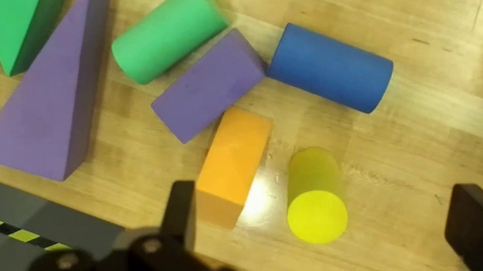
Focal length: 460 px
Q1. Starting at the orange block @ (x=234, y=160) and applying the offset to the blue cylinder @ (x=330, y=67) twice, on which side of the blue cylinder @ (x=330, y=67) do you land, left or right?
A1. right

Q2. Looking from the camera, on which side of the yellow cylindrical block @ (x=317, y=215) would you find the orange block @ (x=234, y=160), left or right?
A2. left

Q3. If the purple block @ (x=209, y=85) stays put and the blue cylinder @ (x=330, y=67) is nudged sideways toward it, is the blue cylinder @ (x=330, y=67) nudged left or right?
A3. left

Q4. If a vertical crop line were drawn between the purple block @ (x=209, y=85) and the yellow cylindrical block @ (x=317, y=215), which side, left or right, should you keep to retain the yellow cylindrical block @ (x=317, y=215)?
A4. right

